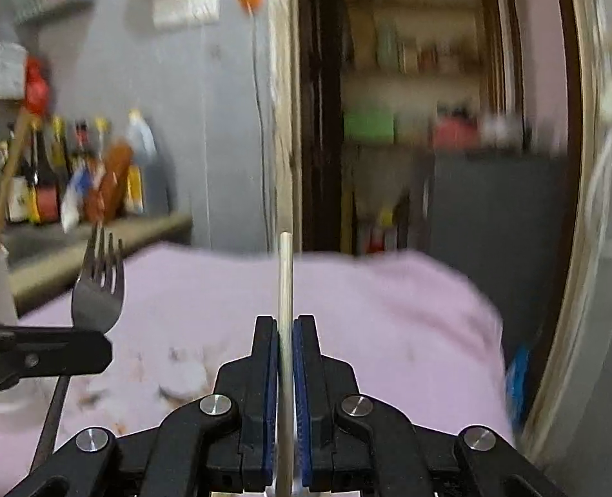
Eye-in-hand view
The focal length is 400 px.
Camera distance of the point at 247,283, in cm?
49.1 centimetres
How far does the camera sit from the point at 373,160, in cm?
208.0 centimetres
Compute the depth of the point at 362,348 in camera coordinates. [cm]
34.9 centimetres
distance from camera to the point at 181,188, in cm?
90.6 centimetres
